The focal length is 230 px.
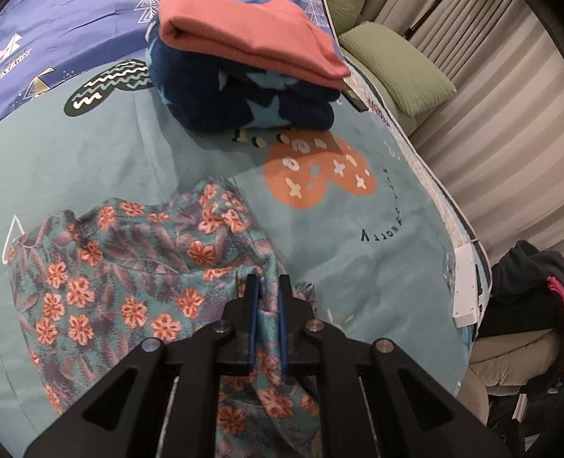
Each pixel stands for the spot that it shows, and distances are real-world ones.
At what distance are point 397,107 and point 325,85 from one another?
0.738 metres

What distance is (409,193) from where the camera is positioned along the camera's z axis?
0.328 m

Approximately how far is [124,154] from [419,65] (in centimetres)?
102.2

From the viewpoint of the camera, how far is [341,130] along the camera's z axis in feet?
0.959

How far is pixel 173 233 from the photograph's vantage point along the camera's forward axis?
5.32 inches

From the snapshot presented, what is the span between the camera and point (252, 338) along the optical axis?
0.246ft

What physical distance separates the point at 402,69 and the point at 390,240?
0.850 meters

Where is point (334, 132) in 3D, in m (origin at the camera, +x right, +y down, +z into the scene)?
(0.070, -0.126, 0.276)

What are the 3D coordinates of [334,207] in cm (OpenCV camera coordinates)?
(5.1, -2.1, 21.5)

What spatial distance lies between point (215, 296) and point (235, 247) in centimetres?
3.2

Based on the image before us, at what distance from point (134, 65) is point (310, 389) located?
412 millimetres

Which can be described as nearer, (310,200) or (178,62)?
(178,62)

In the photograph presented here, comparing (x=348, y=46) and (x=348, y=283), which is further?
(x=348, y=46)

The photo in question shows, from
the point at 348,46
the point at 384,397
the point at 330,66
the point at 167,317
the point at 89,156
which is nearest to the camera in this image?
the point at 384,397

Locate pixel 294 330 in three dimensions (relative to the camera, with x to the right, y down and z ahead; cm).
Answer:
(0.5, 3.8, 8.0)

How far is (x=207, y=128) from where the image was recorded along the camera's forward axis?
0.189 meters

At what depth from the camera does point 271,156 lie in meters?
0.212

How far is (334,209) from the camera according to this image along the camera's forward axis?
21.3 cm

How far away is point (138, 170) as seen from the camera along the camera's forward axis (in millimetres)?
162

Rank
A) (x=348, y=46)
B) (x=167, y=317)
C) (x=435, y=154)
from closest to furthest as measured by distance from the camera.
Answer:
(x=167, y=317) → (x=348, y=46) → (x=435, y=154)

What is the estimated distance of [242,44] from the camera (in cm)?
12.5

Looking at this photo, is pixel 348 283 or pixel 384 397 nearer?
pixel 384 397

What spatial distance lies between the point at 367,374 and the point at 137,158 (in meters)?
0.219
